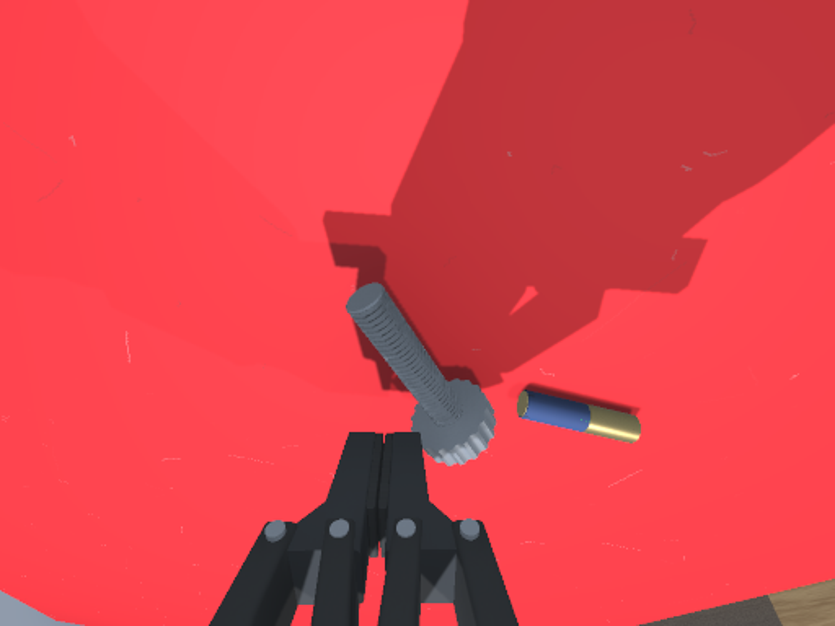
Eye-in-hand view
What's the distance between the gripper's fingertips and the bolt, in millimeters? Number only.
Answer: 26
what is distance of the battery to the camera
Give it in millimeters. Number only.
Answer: 138
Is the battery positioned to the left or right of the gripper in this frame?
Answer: right
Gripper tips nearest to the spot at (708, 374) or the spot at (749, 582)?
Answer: spot at (708, 374)
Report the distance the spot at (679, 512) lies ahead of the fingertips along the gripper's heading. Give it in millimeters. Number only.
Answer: 40
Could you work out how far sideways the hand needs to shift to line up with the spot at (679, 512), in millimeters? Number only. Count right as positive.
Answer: 145
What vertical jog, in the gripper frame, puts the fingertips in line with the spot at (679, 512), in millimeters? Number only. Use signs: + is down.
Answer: 76
